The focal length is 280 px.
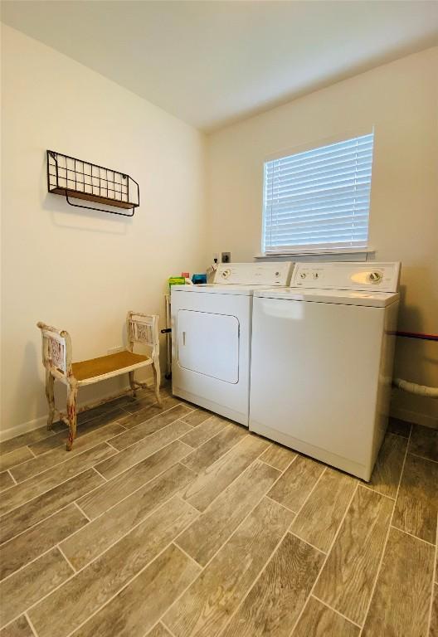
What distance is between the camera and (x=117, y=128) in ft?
6.72

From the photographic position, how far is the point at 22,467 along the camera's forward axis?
145 cm

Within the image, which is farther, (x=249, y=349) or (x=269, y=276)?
(x=269, y=276)

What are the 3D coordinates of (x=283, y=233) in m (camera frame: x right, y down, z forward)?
(0.55, -0.72, 2.36)

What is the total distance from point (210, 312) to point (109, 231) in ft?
3.27

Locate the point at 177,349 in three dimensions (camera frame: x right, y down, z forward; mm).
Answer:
(-329, 245, 2174)

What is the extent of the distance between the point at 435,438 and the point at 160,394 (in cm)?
194

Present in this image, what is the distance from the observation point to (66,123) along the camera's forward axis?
70.3 inches

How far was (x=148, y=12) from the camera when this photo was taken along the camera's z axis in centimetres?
144

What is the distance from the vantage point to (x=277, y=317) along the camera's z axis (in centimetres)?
155

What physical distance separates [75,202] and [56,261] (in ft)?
1.42

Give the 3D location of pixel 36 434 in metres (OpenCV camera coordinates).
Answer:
(-1.16, 0.73, 1.75)

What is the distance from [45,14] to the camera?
1456 mm

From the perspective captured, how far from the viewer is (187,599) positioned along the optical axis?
2.83ft

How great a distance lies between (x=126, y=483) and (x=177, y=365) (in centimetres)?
96

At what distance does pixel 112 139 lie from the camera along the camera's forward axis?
2023mm

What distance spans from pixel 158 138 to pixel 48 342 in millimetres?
1863

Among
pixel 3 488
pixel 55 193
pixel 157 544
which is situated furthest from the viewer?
pixel 55 193

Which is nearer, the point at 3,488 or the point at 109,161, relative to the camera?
the point at 3,488

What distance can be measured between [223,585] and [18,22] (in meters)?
2.78

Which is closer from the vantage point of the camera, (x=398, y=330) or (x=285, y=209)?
(x=398, y=330)

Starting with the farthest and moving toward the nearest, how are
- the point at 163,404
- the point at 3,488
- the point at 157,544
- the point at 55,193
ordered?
1. the point at 163,404
2. the point at 55,193
3. the point at 3,488
4. the point at 157,544

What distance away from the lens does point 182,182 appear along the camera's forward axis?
2586 millimetres
